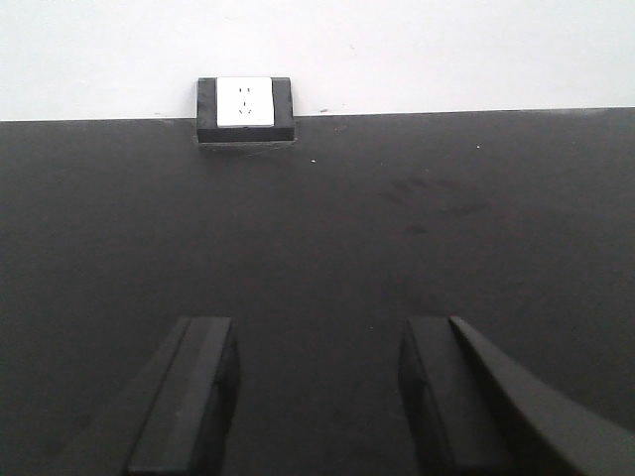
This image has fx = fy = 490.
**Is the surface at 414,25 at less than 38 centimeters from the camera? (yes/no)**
No

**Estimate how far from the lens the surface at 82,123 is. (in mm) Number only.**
784

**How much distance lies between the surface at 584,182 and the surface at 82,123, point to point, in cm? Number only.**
75.2

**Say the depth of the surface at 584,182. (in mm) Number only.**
675

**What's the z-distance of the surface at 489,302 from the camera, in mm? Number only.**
493

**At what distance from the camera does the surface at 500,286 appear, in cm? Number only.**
51.2

